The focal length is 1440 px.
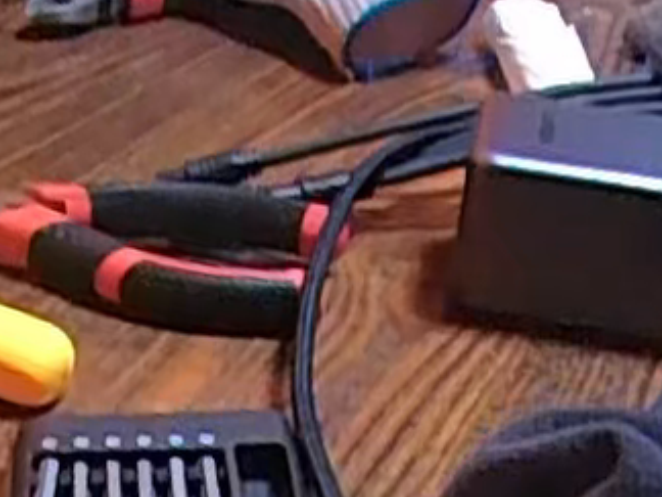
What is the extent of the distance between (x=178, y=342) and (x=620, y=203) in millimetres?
123

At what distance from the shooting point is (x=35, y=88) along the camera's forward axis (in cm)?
51.5

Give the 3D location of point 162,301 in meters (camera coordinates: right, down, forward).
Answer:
(-0.046, 0.014, 0.390)

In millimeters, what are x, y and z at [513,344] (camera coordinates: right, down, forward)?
(50, 26, 398)

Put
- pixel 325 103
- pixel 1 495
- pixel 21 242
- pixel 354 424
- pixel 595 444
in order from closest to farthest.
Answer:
1. pixel 595 444
2. pixel 1 495
3. pixel 354 424
4. pixel 21 242
5. pixel 325 103

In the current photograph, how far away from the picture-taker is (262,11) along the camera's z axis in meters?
0.579

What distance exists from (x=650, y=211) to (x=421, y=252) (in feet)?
0.273

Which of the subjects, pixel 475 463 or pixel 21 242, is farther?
pixel 21 242

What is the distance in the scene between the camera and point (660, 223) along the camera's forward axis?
1.266 ft

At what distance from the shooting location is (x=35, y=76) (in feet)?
1.715

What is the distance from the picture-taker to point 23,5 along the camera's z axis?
1.883 feet

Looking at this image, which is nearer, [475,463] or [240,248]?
[475,463]

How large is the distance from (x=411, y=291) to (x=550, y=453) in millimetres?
183

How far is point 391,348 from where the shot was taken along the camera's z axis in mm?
393

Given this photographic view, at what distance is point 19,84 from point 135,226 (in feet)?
0.393

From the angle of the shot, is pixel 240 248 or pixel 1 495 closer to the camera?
pixel 1 495

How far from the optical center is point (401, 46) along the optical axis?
0.558 metres

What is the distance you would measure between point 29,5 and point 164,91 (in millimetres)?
81

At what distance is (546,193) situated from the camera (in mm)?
389

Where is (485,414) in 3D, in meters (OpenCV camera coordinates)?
(0.039, 0.042, 0.370)

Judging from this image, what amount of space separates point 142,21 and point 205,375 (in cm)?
25.3

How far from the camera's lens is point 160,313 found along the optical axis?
1.286 ft

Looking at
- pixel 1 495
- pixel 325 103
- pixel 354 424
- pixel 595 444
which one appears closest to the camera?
pixel 595 444
